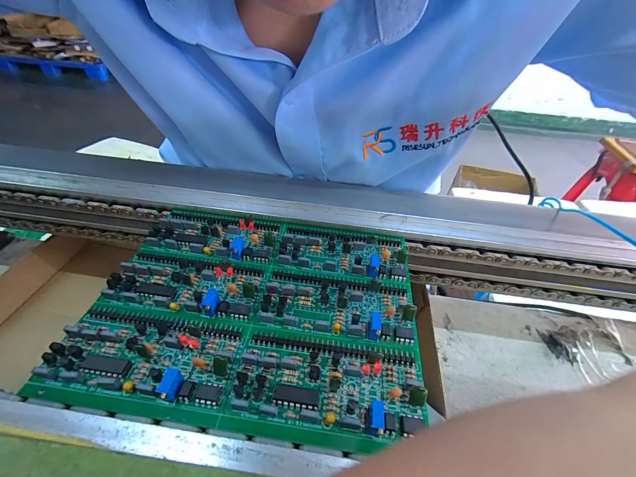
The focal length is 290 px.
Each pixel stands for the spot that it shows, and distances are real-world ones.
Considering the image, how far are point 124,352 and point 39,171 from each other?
190mm

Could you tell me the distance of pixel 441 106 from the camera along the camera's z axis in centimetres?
16.7

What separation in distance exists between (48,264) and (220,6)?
11.26 inches

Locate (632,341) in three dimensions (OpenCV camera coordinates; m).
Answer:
(0.295, 0.096, 0.271)

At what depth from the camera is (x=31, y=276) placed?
0.876 feet

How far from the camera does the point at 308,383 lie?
12.6cm

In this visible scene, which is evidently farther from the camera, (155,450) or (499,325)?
(499,325)

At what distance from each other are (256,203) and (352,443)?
6.07 inches

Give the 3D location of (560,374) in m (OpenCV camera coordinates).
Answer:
(0.203, 0.113, 0.241)

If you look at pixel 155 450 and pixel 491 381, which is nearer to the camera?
pixel 155 450

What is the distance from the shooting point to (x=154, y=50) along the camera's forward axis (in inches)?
6.07

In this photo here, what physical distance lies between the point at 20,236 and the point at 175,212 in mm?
273

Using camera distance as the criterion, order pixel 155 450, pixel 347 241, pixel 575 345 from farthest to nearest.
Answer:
pixel 575 345 > pixel 347 241 > pixel 155 450

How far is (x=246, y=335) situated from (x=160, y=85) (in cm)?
14.8

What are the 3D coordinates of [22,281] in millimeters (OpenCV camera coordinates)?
(-266, 39, 260)

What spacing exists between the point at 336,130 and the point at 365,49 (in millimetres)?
53

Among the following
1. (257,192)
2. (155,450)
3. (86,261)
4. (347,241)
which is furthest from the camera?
(86,261)

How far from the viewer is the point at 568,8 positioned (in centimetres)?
13.1

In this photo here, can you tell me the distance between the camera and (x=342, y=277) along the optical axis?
0.568 feet

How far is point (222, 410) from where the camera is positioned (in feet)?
0.38

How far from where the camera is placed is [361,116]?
0.599 ft

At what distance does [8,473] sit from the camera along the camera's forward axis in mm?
88

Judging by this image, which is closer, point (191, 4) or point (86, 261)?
point (191, 4)
